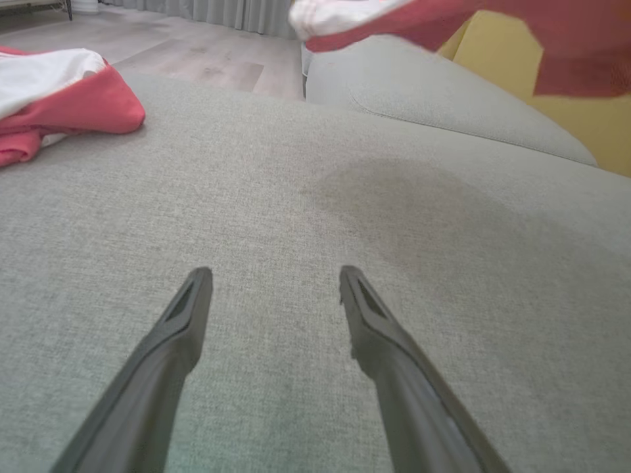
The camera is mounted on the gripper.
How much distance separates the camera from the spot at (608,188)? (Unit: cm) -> 38 cm
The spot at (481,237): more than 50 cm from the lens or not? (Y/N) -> N
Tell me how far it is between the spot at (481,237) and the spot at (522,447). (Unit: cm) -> 13 cm
